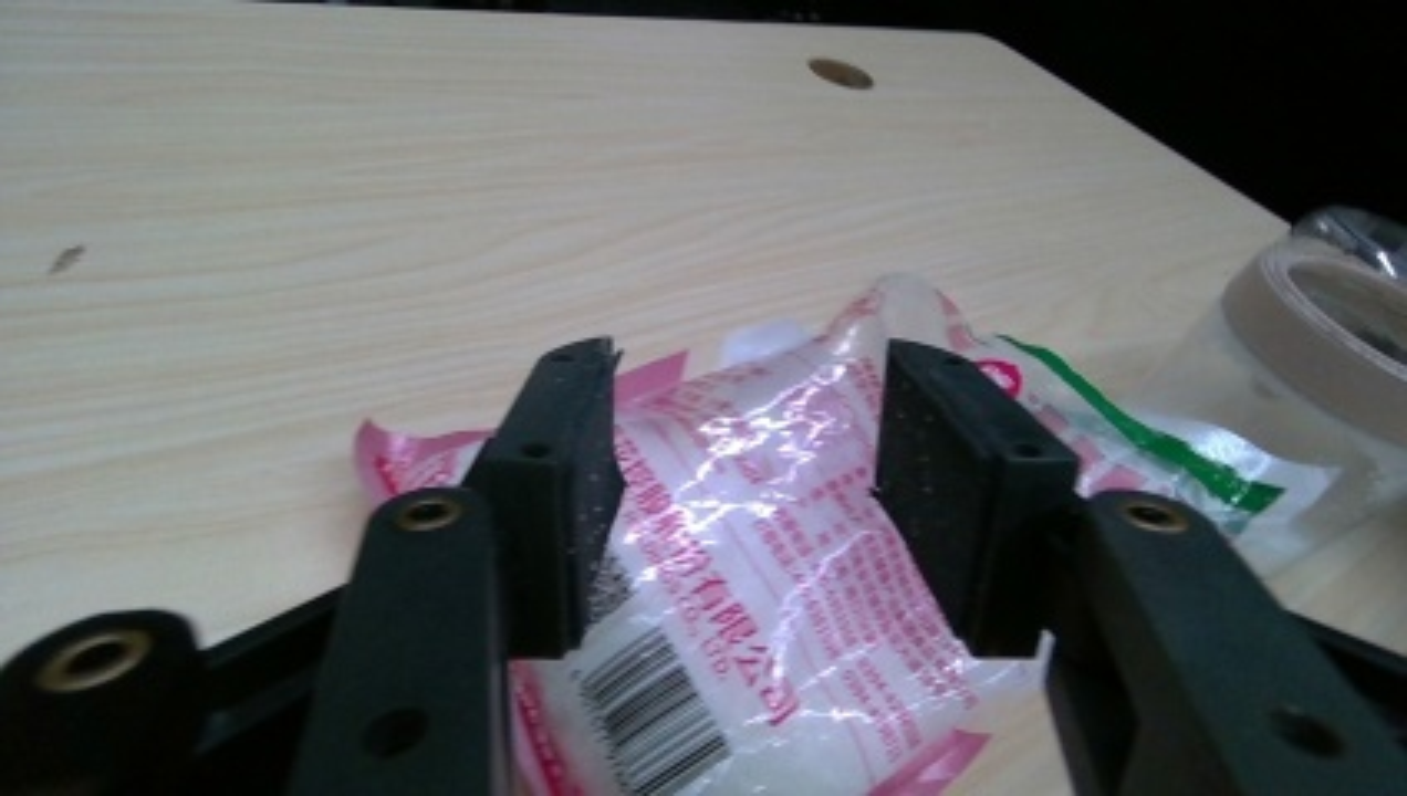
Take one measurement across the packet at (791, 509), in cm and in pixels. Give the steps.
Physical size ≈ 13.0 cm
Opposite edges: (663, 362), (987, 735)
Size in the image = √((987 - 663)² + (735 - 362)²) = 494 px
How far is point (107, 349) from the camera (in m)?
0.215
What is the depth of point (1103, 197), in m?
0.476
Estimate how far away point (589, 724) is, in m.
0.142
